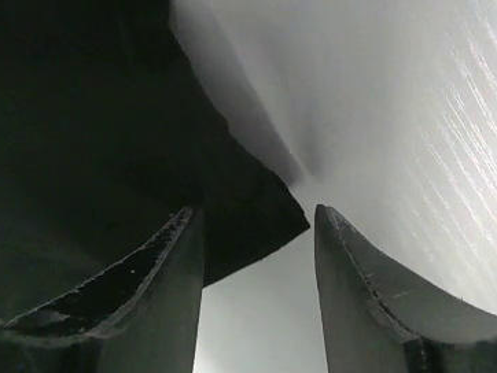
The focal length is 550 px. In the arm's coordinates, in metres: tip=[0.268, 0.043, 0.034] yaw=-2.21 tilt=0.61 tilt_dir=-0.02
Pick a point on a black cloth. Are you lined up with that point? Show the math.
Black cloth: pixel (17, 118)
Going straight down, the gripper lands at: (277, 183)
Offset right in the image ~ -0.082 m
Offset up in the image ~ 0.016 m
Image right, in the arm's axes = (cos(yaw), sin(yaw)) = (cos(-2.21), sin(-2.21)) = (-0.597, -0.803)
Image up, in the arm's axes = (-sin(yaw), cos(yaw)) = (0.803, -0.597)
Move = offset right * image right + offset up * image up = -0.082 * (-0.597, -0.803) + 0.016 * (0.803, -0.597) = (0.062, 0.056) m
Goal = tip + move = (0.268, 0.043) + (0.062, 0.056) = (0.330, 0.099) m
Length of the move = sqrt(0.062**2 + 0.056**2) = 0.084 m
Lined up (within 0.02 m)? 0.084 >= 0.02, so no
